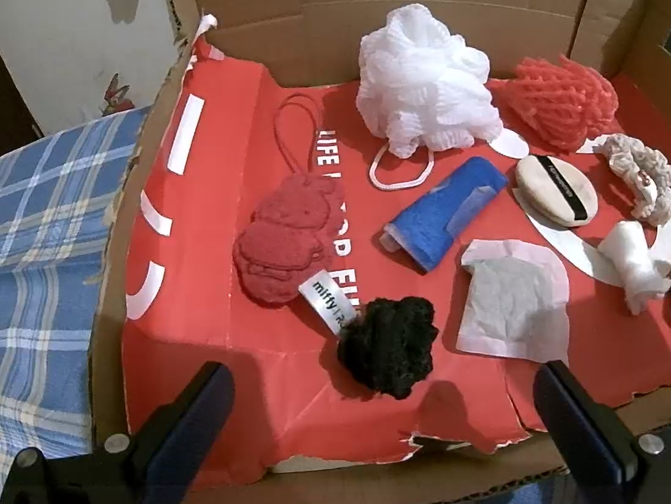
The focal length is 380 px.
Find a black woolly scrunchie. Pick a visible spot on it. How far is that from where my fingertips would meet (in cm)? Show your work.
Where the fingertips would meet: at (382, 356), depth ≈ 13.1 cm
Black woolly scrunchie: at (388, 345), depth ≈ 12.5 cm
Forward = object depth − fingertip depth = 12.5 − 13.1 = -0.6 cm
Right of the fingertips ≈ 0.2 cm
Down from the fingertips ≈ -0.6 cm
Total distance = √(forward² + right² + down²) = √((-0.6)² + 0.2² + (-0.6)²) = 0.9 cm
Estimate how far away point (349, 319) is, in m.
0.150
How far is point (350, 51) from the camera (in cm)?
24.0
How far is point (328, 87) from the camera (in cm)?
26.0
